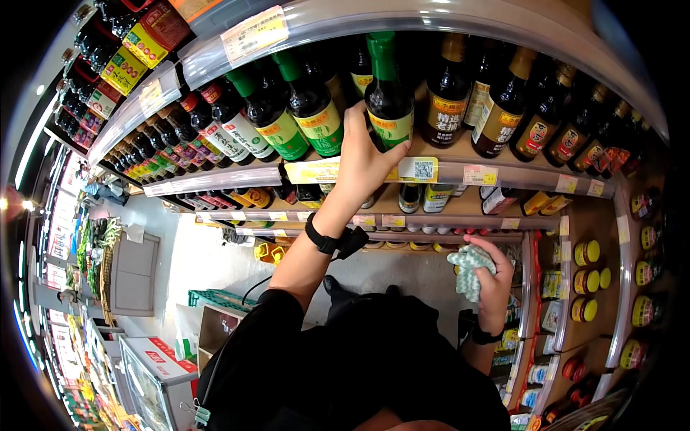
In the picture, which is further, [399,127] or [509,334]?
[509,334]

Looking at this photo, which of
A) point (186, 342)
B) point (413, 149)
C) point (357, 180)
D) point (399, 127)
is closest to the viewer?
point (399, 127)

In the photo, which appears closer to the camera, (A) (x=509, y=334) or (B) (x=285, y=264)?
(B) (x=285, y=264)

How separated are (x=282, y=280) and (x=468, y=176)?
40.2cm

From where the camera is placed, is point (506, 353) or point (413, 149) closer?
point (413, 149)

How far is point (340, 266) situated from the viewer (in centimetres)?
161.3

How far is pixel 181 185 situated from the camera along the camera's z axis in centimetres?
54.7

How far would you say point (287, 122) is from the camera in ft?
1.072

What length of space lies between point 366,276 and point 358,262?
0.122 meters

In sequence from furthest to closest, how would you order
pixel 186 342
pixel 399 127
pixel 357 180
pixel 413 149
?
pixel 186 342 > pixel 413 149 > pixel 357 180 > pixel 399 127

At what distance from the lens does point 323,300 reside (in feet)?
5.127

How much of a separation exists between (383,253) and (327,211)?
129.4 cm

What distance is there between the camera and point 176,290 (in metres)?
1.924

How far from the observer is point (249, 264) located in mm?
1834

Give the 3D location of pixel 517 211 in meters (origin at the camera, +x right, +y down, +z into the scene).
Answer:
(0.580, -0.026, 0.570)

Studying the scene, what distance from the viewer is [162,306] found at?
6.361 ft

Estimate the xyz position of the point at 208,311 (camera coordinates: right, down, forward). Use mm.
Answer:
(-790, 543, 1047)

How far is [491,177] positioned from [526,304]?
855 millimetres

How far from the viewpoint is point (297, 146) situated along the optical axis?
387 mm

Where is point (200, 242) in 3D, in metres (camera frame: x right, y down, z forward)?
(-1.522, 0.247, 2.008)

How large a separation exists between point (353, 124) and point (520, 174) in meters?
0.432

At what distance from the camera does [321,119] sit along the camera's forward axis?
0.991ft

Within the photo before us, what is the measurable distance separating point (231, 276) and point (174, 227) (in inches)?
52.31
